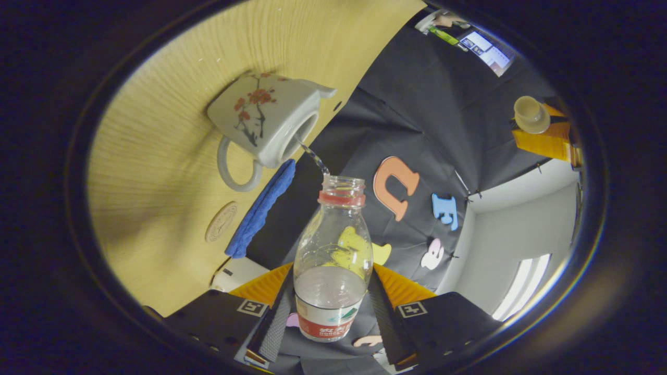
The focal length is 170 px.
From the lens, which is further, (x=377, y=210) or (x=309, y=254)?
(x=377, y=210)

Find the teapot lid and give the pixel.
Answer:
[529, 114]

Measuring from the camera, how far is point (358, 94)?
2.906 ft

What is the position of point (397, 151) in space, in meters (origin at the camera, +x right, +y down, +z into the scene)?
(0.374, -0.271, 0.919)

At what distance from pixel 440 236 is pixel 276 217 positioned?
1137mm

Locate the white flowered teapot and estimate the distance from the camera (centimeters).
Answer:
(260, 117), 7.6 centimeters

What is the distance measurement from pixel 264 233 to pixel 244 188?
603 millimetres

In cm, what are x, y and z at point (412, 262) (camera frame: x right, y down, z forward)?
(49.2, 50.9, 89.1)

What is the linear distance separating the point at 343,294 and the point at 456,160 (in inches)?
57.13

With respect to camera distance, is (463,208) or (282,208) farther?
(463,208)

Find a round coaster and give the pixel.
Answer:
(221,222)

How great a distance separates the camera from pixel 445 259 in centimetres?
106.7

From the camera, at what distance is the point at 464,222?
1285 millimetres

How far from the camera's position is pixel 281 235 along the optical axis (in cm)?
64.0

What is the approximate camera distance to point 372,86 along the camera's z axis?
82.2 centimetres

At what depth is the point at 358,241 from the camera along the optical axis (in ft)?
0.36

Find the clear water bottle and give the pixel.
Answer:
[334, 245]

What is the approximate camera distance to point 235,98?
0.07 metres

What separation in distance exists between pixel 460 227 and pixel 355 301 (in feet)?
5.27

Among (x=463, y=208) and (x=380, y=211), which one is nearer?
(x=380, y=211)

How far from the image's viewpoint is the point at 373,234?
0.79 m
